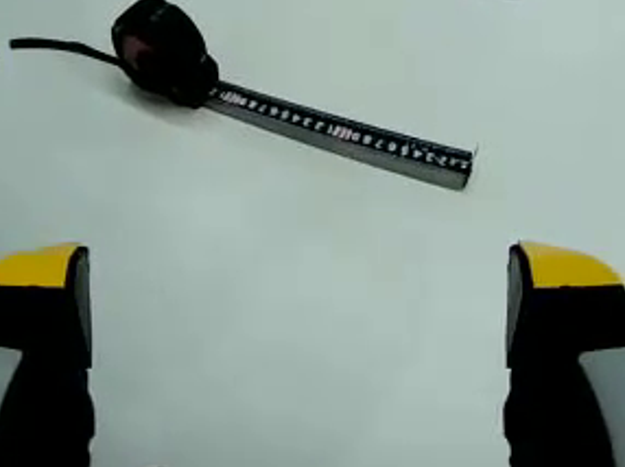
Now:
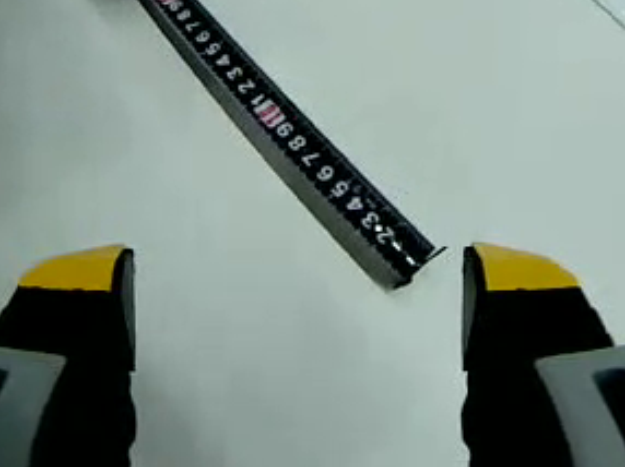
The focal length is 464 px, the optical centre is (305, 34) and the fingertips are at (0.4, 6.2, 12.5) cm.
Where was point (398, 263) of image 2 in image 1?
[456, 169]
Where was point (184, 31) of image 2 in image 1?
[262, 114]
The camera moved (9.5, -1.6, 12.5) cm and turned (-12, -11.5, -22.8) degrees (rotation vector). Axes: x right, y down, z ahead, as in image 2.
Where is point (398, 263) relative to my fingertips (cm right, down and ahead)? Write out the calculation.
Match in image 1: (456, 169)
Lens distortion: significant, but it mostly cancels in the depth
Without the rotation = (456, 169) rotated by (12, 11.5, 22.8) degrees = (505, 144)
Shift in y = 144 - 263 = -119 px
Pixels from centre = 144 - 34 = 110 px
Depth = (focal length × move down - pixels from centre × move ahead) / shift = (464 × (-1.6) - 110 × 12.5) / (-119) = (-742.4 - 1375) / (-119) = -2117.4 / (-119) = 17.8 cm
Right of the camera ≈ 4.0 cm
Down from the camera ≈ 9.8 cm
Offset = (right, down, depth) - fingertips = (4.0, 9.8, 17.8) - (0.4, 6.2, 12.5) = (3.6, 3.6, 5.3) cm
Is that point where the fingertips would close? no
